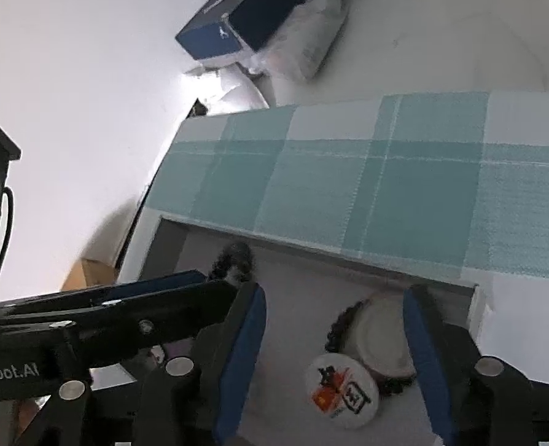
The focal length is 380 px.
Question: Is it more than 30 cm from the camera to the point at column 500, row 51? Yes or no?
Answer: yes

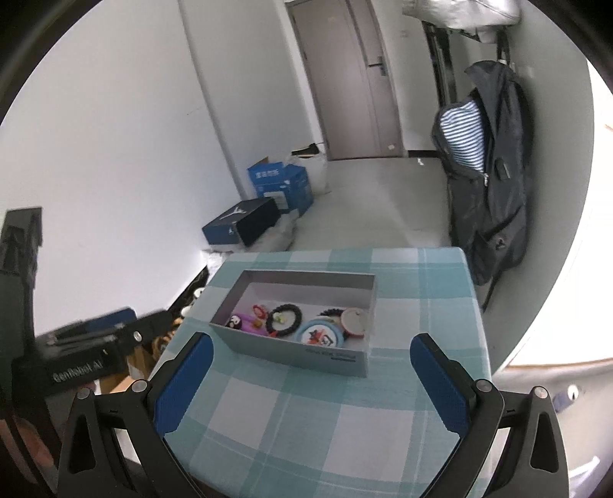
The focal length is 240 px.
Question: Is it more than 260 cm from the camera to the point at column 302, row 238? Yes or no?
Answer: no

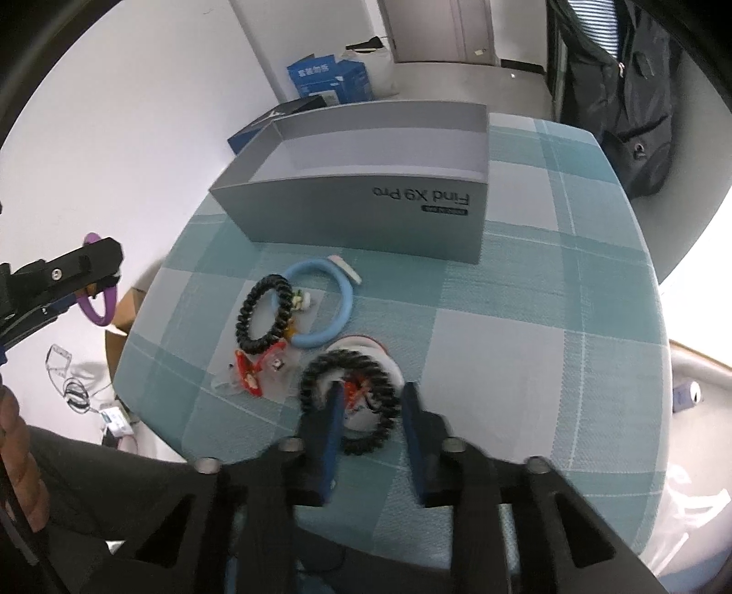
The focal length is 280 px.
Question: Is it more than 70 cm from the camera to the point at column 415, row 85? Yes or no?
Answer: yes

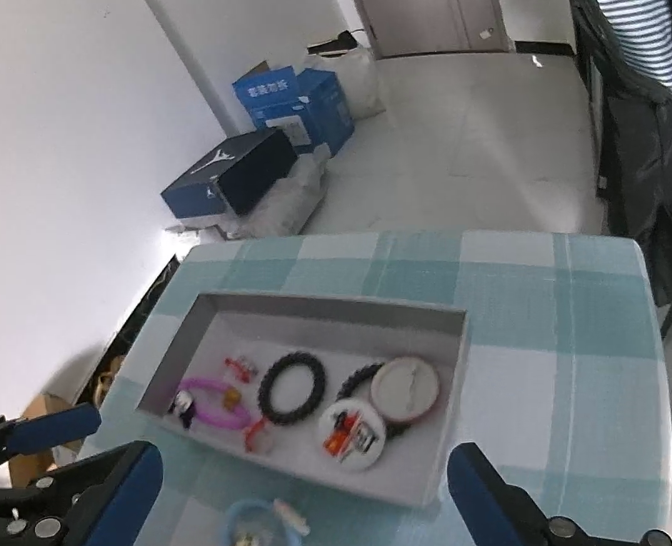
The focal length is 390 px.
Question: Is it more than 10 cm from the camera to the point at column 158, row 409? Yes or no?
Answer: yes

